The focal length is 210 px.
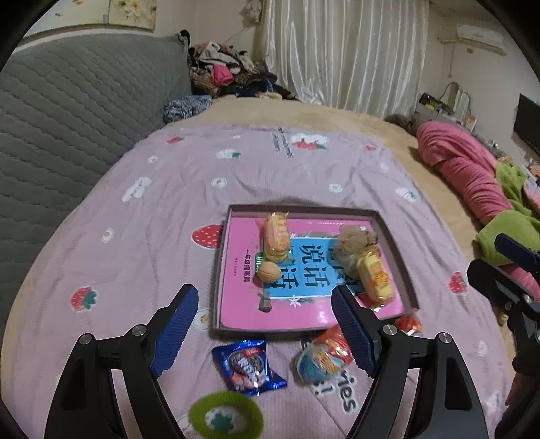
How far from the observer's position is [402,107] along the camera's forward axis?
2.055 metres

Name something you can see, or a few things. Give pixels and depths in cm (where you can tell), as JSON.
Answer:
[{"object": "shallow tray", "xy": [392, 245], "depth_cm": 33.8}, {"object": "blue snack packet", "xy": [248, 366], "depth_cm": 20.1}, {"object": "small red packet", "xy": [408, 324], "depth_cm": 20.4}, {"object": "grey quilted backrest", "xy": [68, 118]}, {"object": "brown pouch", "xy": [354, 245], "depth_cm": 31.1}, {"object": "walnut", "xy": [269, 272], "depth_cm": 28.5}]

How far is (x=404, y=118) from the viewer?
46.57 inches

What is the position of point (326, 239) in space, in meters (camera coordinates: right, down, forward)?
(0.108, 0.015, 0.366)

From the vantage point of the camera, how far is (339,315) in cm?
10.4

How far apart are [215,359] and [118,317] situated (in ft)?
0.512

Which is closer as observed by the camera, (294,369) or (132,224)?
(294,369)

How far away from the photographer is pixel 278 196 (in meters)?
0.426

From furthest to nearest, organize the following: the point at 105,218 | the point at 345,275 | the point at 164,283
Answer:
the point at 105,218, the point at 345,275, the point at 164,283

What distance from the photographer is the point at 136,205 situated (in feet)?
1.287

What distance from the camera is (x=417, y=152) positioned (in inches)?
32.30

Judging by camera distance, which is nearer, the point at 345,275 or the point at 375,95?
the point at 345,275

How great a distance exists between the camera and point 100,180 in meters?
0.490

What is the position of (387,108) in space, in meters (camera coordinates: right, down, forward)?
(1.619, -1.650, 2.100)

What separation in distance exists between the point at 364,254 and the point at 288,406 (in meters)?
0.241

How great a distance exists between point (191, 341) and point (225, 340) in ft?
0.150

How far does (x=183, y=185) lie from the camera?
17.53 inches

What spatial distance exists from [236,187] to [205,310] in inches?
10.81
